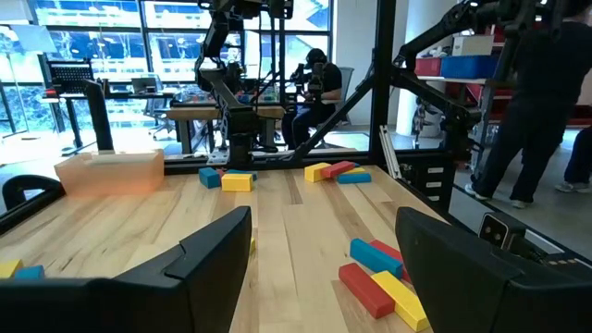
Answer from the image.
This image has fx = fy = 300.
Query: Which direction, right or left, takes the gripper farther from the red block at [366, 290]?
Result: Left
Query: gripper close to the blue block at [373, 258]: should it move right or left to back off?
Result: Left
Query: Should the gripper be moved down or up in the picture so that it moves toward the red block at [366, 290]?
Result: Down
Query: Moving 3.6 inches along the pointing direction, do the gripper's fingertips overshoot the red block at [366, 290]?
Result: No
